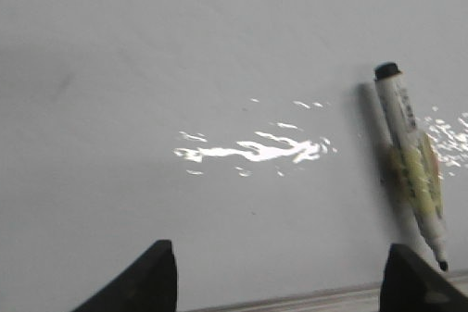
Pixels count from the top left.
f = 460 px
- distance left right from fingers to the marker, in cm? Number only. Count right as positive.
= 7.5
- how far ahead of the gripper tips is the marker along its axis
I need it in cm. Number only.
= 13.9
